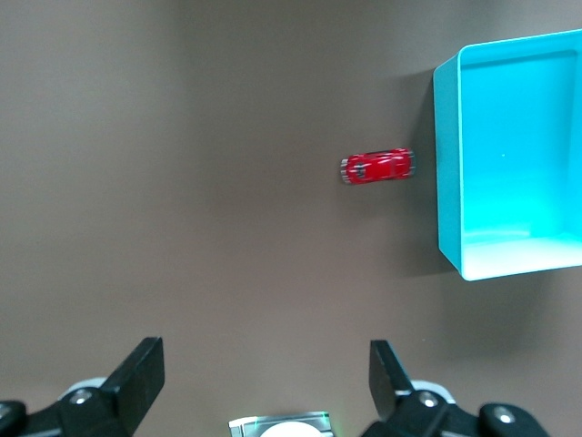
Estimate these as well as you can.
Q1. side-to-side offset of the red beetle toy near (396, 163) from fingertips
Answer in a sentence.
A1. The lateral move that lines the hand up with the red beetle toy near (396, 163) is 17.6 cm to the right.

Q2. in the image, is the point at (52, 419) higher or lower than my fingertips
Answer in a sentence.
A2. In the image, the point at (52, 419) appears lower than the fingertips.

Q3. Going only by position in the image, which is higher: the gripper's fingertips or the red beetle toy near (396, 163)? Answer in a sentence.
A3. In the image, the red beetle toy near (396, 163) appears higher than the gripper's fingertips.

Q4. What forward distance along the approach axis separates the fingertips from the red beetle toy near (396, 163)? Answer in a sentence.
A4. The red beetle toy near (396, 163) lies ahead of the gripper tips, along the gripper axis, by 39.5 cm.

